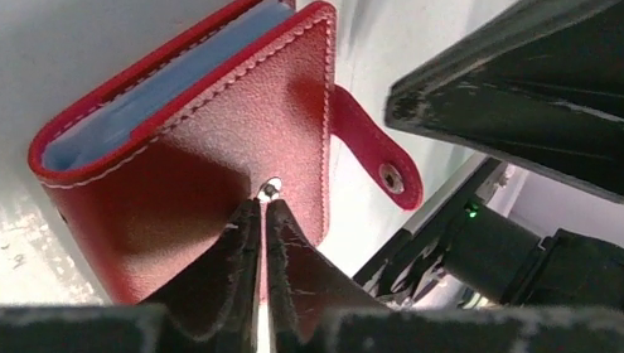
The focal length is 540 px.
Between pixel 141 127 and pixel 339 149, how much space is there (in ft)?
0.412

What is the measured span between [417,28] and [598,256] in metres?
0.253

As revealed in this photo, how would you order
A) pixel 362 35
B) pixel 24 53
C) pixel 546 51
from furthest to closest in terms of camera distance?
pixel 362 35
pixel 546 51
pixel 24 53

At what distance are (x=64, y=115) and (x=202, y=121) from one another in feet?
0.091

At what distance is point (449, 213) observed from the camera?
42.6 centimetres

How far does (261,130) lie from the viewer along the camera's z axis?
0.134 metres

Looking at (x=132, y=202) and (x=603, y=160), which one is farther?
(x=603, y=160)

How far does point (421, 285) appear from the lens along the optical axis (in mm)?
437

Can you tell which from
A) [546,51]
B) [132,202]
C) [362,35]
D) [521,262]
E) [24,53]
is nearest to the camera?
[24,53]

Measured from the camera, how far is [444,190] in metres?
0.418

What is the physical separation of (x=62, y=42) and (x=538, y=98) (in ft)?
0.426

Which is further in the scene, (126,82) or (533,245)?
(533,245)

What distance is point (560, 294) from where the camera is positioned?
38.5 centimetres

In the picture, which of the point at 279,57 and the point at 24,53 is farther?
the point at 279,57

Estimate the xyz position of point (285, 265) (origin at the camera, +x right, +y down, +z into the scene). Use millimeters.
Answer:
(-5, 15, 96)

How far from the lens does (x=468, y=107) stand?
17.3cm

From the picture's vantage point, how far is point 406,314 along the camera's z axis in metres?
0.035

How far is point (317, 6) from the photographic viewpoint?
12.6 centimetres

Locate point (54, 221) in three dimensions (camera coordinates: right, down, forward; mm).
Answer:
(-57, 10, 117)

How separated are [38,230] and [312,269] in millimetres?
63

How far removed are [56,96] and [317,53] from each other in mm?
63

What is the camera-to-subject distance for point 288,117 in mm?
140

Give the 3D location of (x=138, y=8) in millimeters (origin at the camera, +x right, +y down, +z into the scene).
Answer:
(-35, -34, 105)
